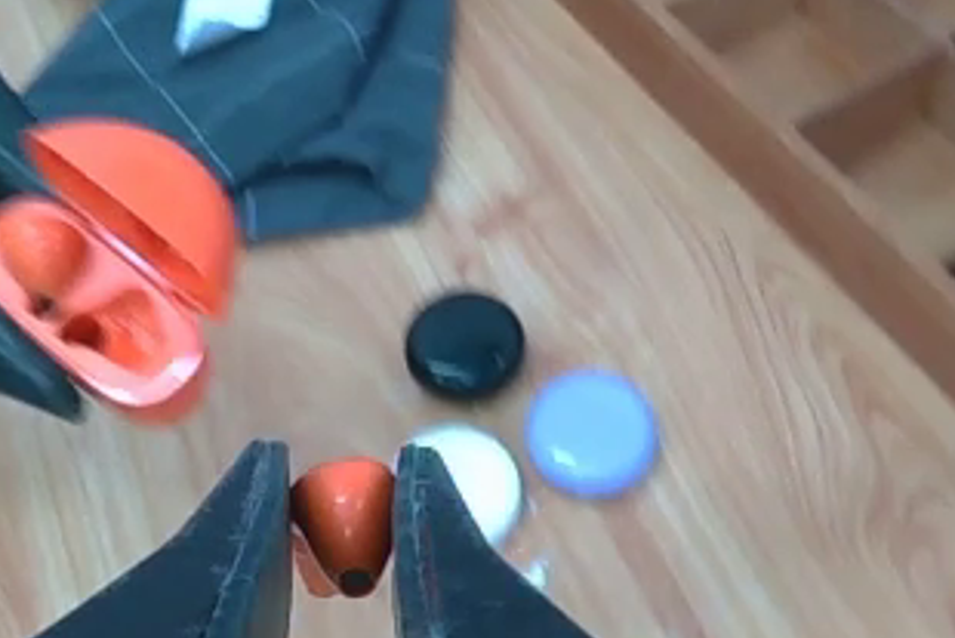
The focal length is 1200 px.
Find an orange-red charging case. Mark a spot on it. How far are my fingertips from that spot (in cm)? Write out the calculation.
Where the fingertips would meet: at (345, 476), depth ≈ 14.9 cm
Orange-red charging case: at (109, 266), depth ≈ 20.6 cm
Ahead = object depth - fingertip depth = 20.6 - 14.9 = 5.7 cm
Right of the fingertips ≈ -4.3 cm
Down from the fingertips ≈ -2.8 cm
Total distance = sqrt(ahead^2 + right^2 + down^2) = sqrt(5.7^2 + (-4.3)^2 + (-2.8)^2) = 7.7 cm
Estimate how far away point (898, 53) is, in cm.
52.4
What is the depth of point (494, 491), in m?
0.441
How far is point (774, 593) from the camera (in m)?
0.430
